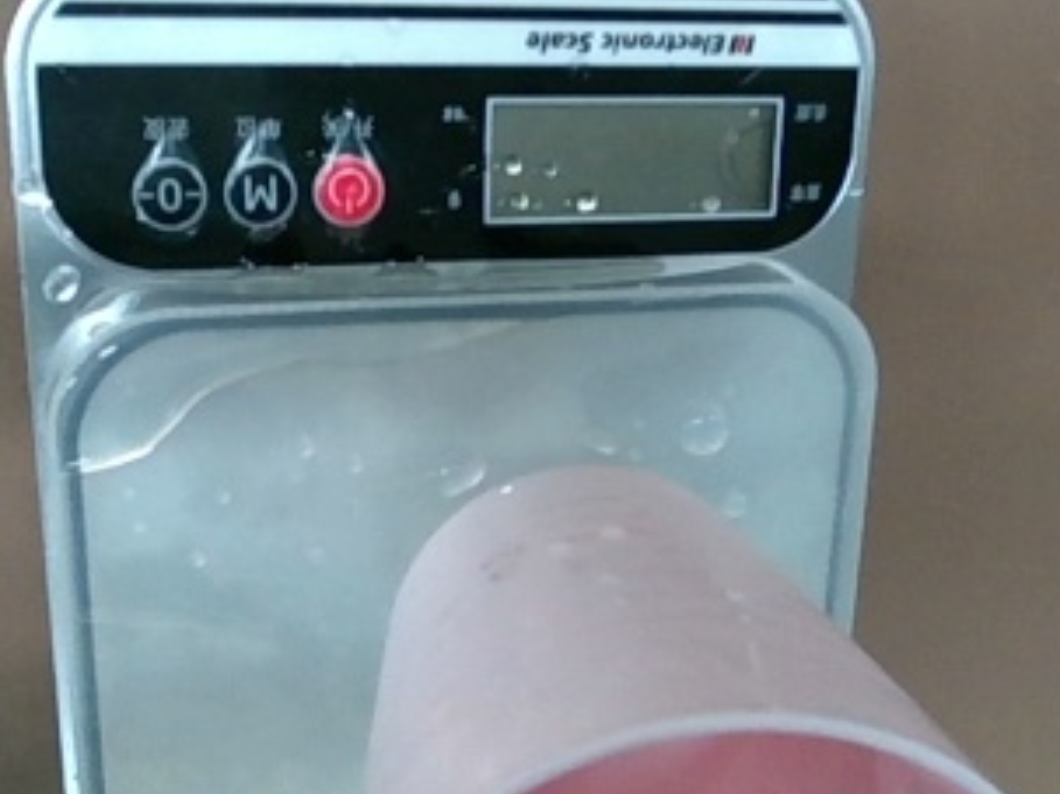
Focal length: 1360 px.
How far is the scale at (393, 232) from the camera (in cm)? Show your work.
True size ≈ 14.8 cm
Opposite edges: (39, 482), (870, 422)
Size in pixels = √((870 - 39)² + (482 - 422)²) = 833 px
Distance from the camera = focal length × true size / size in pixels = 1360 × 14.8 / 833 = 24.2 cm
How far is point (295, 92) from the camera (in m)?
0.22
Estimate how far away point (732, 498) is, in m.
0.25
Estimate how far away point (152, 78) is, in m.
0.21
